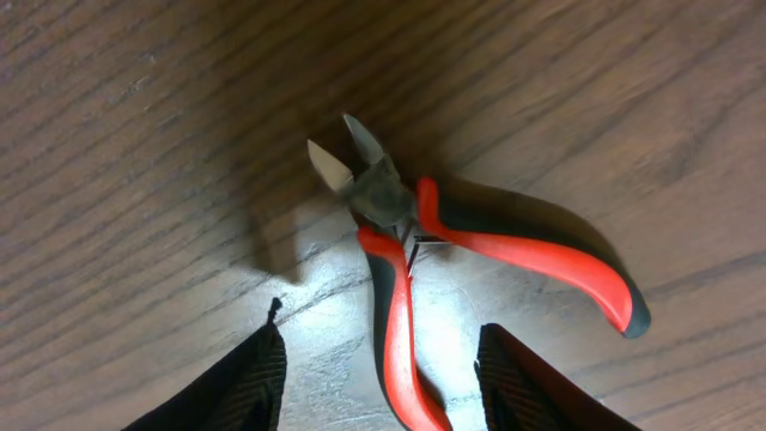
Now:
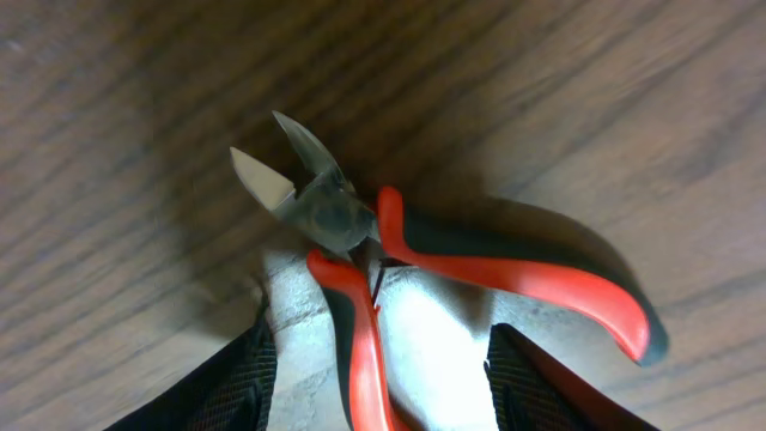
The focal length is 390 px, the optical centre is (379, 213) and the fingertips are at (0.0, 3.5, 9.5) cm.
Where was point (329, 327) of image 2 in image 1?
[368, 295]
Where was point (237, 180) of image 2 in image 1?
[310, 165]
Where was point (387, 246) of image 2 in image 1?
[424, 222]
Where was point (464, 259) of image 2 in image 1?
[486, 236]
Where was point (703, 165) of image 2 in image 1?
[675, 171]
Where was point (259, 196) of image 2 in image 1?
[325, 179]
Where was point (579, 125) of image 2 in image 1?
[576, 134]
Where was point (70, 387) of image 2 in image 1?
[147, 340]
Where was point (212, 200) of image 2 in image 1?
[283, 183]
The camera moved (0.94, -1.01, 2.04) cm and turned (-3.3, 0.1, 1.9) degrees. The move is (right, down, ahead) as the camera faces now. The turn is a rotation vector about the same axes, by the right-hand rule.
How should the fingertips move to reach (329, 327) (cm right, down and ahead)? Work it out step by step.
Match in image 1: (368, 295)
Lens distortion: small
Corrected for the turn = (368, 295) rotated by (3.3, -0.1, -1.9) degrees = (370, 272)
Shift in y = 272 − 327 = -55 px
Pixels from centre = 272 − 213 = 59 px
Depth = (focal length × move down − pixels from centre × move ahead) / shift = (390 × (-1.01) − 59 × 2.04) / (-55) = (-393.9 − 120.36) / (-55) = -514.26 / (-55) = 9.4 cm
Right of the camera = (x − centre x) × depth / focal length = (329 − 379) × 9.4 / 390 = -1.2 cm
Down from the camera = (y − centre y) × depth / focal length = (327 − 213) × 9.4 / 390 = 2.7 cm
Offset = (right, down, depth) − fingertips = (-1.2, 2.7, 9.4) − (0.0, 3.5, 9.5) = (-1.2, -0.8, -0.1) cm
Between the fingers? yes
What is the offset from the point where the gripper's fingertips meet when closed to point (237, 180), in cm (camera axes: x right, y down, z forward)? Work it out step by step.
Match in image 1: (310, 165)
Lens distortion: small
Corrected for the turn = (310, 165) rotated by (3.3, -0.1, -1.9) degrees = (307, 144)
Shift in x = 307 − 237 = 70 px
Pixels from centre = 307 − 379 = -72 px
Depth = (focal length × move right − pixels from centre × move ahead) / shift = (390 × 0.94 − (-72) × 2.04) / 70 = (366.6 − (-146.88)) / 70 = 513.48 / 70 = 7.3 cm
Right of the camera = (x − centre x) × depth / focal length = (237 − 379) × 7.3 / 390 = -2.7 cm
Down from the camera = (y − centre y) × depth / focal length = (180 − 213) × 7.3 / 390 = -0.6 cm
Offset = (right, down, depth) − fingertips = (-2.7, -0.6, 7.3) − (0.0, 3.5, 9.5) = (-2.7, -4.1, -2.2) cm
Between the fingers? no
